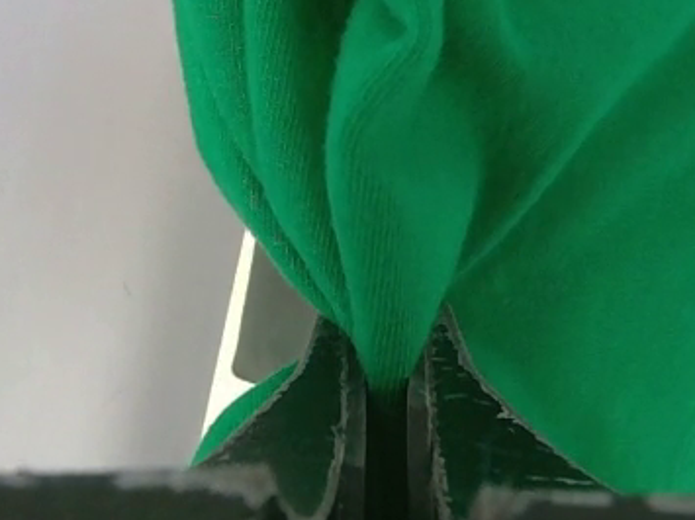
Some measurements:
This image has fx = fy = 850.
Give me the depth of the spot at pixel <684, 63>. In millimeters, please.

Around 171 millimetres.

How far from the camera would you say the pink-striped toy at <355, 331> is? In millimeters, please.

Not found.

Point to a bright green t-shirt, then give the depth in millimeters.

<619, 133>, 166 millimetres

